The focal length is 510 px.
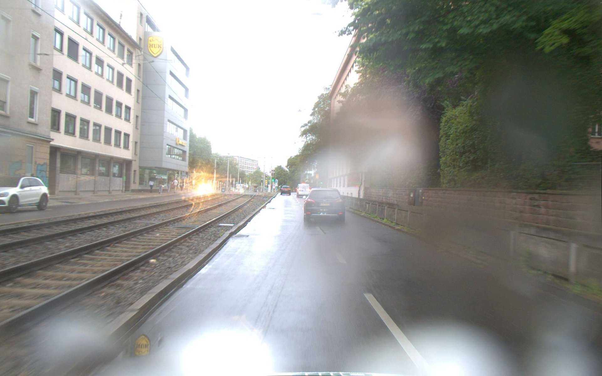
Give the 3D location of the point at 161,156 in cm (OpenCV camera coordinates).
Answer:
(-1799, -338, 6313)

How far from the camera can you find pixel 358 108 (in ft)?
124

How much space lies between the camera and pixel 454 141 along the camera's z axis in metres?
20.8

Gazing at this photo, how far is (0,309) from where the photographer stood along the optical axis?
6065 mm

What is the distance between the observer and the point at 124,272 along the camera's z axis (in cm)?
827

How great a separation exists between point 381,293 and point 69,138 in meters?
41.2

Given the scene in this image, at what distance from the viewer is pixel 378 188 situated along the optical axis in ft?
119

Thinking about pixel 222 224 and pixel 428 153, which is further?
pixel 428 153

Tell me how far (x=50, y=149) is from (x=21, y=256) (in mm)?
33553

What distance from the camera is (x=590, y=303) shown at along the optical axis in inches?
270

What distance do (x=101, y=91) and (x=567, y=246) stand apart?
160 ft

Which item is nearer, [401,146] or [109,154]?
[401,146]

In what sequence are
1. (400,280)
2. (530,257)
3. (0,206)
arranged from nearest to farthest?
1. (400,280)
2. (530,257)
3. (0,206)

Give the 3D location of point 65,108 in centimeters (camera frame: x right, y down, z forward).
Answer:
(-1974, -595, 4155)

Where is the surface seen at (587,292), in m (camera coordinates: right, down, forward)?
(3.92, 1.43, 7.04)

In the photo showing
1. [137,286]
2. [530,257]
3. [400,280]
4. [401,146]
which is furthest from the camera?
[401,146]

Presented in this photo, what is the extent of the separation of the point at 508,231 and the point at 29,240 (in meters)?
10.5

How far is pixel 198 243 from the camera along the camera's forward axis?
497 inches

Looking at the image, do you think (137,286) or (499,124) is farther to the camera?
(499,124)

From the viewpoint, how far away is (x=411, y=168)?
28813 mm

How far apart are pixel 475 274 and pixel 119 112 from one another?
52.6 meters

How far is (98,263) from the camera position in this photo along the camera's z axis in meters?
9.65

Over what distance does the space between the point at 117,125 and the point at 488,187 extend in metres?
46.4
